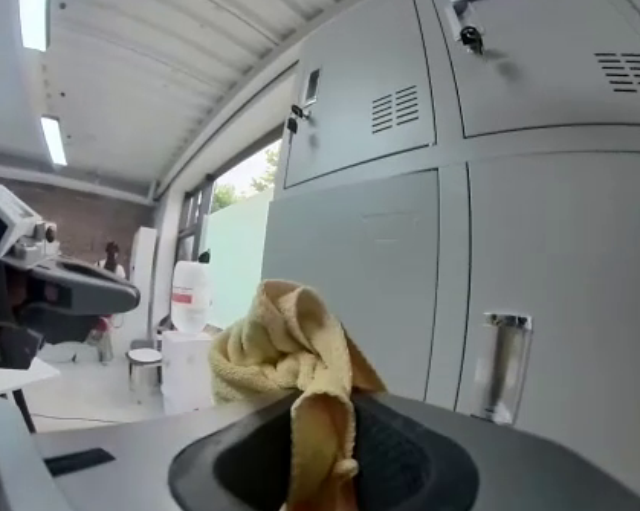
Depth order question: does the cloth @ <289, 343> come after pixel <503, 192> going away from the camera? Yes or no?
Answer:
No.
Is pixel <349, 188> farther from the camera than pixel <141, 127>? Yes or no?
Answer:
No.
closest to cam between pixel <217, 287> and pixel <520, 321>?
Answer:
Pixel <520, 321>.
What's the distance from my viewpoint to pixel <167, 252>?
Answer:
~327.5 centimeters.
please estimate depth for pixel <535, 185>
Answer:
~15.7 centimeters.
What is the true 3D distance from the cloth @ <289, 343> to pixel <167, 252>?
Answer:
~397.0 centimeters.
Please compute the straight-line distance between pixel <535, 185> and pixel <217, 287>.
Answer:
~257.4 centimeters.
